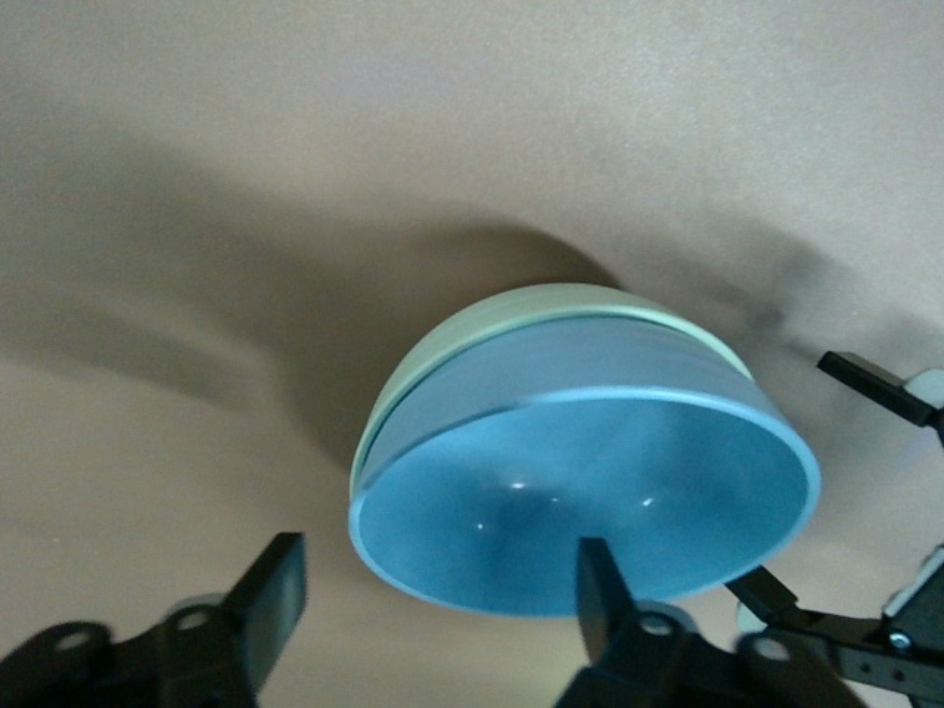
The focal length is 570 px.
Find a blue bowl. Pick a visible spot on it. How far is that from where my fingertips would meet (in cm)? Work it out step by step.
Where the fingertips would meet: at (440, 576), depth ~ 16.4 cm
Blue bowl: at (611, 427), depth ~ 23.0 cm
Ahead = object depth - fingertip depth = 23.0 - 16.4 = 6.6 cm
Right of the fingertips ~ 6.5 cm
Down from the fingertips ~ -3.5 cm
Straight-line distance = sqrt(ahead**2 + right**2 + down**2) = sqrt(6.6**2 + 6.5**2 + (-3.5)**2) = 9.9 cm
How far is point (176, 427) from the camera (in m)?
0.221
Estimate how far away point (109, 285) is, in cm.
18.7
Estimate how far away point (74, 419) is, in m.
0.214
